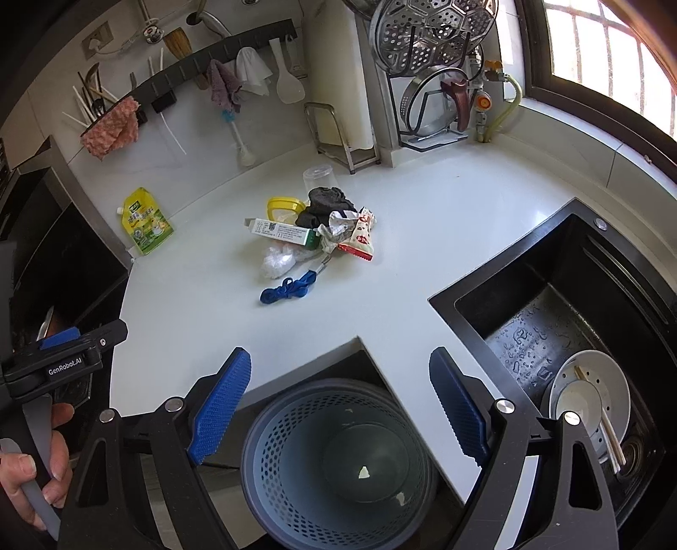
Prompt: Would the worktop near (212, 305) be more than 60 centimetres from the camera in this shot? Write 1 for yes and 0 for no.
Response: 0

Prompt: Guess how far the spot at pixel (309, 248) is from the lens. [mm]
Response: 390

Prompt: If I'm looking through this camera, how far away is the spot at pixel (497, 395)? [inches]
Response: 8.5

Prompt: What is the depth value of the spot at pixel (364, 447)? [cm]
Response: 49.1

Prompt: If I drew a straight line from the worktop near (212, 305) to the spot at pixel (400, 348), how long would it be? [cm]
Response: 30.8

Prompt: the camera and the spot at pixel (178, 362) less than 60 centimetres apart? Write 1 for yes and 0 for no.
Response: 1

